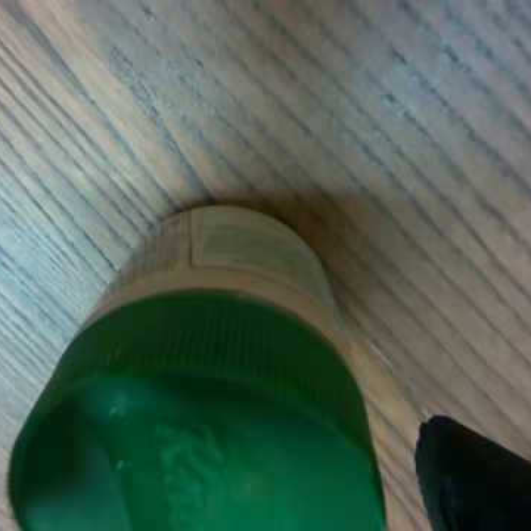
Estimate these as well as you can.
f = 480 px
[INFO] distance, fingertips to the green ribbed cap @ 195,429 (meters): 0.024
